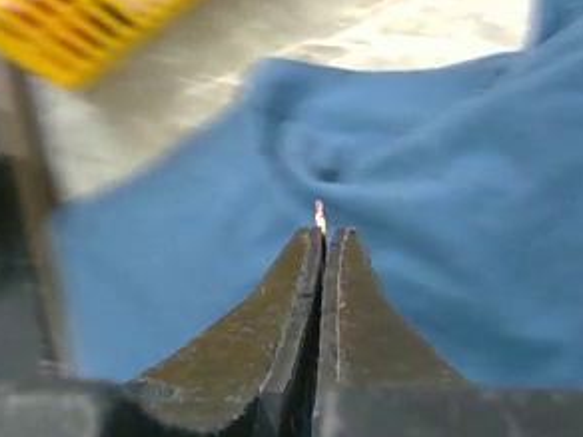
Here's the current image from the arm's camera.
Seen from the camera, the spot at pixel <168, 350> lies at a depth of 18.6 in.
The camera sees the spot at pixel <458, 162> at a depth of 13.2 in.
The camera is separated from the spot at pixel <240, 116> by 20.8 in.
Seen from the camera, of the spot at pixel <504, 52> and the spot at pixel <416, 140> the further one is the spot at pixel <504, 52>.
